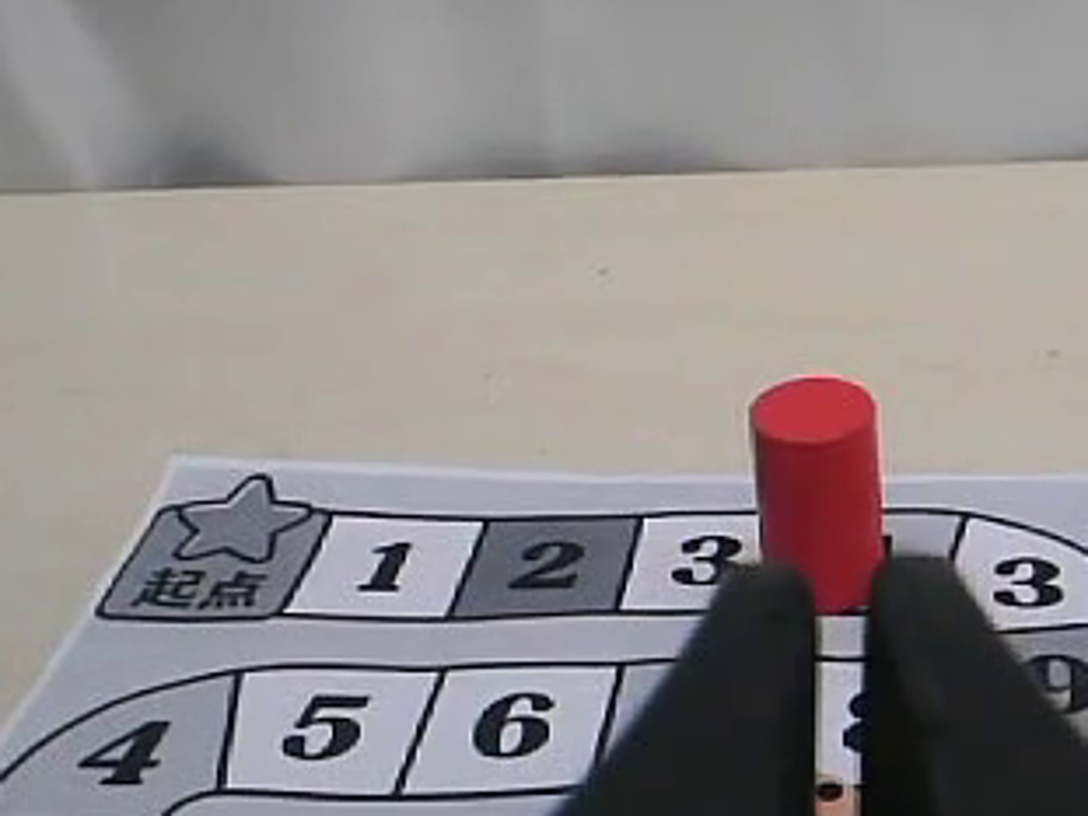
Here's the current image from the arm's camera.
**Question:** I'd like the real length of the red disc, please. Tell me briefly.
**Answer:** About 2.4 in.

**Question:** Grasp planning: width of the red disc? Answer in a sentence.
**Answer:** I'd estimate 1.3 in.

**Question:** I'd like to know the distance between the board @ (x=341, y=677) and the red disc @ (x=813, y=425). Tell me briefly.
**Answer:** Just about 5.5 in.

